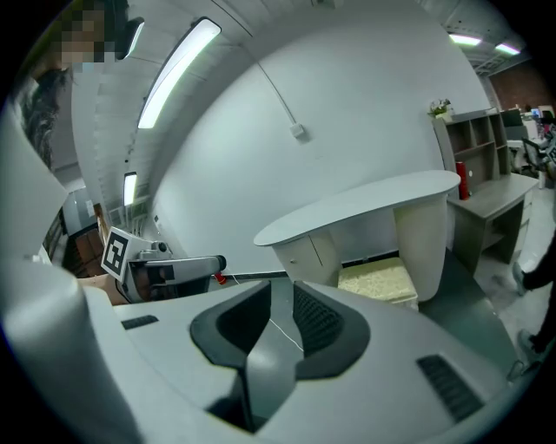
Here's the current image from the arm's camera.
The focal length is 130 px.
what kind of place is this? an indoor office or lab space
how about the spot at 278,285, is it farther than 65 centimetres from the camera
(yes/no) Yes.
Looking at this photo, what's the depth of the spot at 379,280? 48.1 centimetres.
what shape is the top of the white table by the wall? it's long with rounded ends, and looks curved through the fisheye lens.
Guess how far the spot at 206,134 is from the lens. 124.5 centimetres.
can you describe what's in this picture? a tilted fisheye view past a dark gripper shows a white table against a plain wall, a desk with shelves on the right, a black and white square marker on the left and part of a person at the edge.
